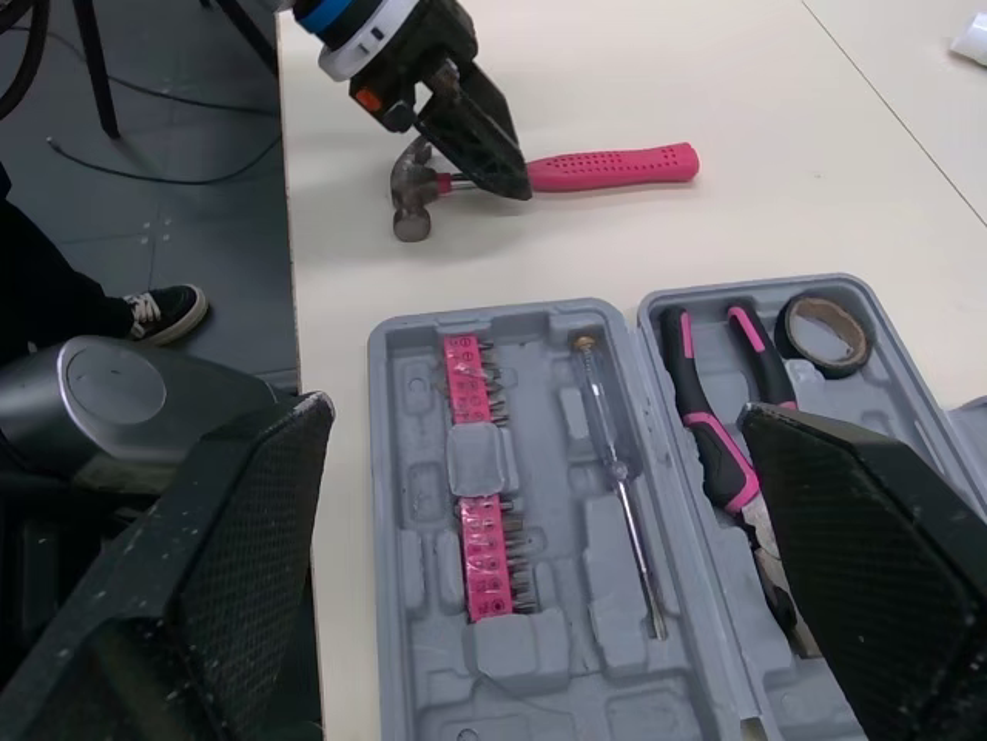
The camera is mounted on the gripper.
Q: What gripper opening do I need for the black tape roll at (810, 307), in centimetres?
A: 4.5 cm.
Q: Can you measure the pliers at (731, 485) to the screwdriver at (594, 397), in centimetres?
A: 6.9 cm.
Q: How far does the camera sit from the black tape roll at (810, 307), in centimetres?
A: 29.9 cm.
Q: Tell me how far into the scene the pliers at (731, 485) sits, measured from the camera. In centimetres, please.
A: 25.0 cm.
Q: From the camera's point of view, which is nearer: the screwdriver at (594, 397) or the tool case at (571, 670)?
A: The tool case.
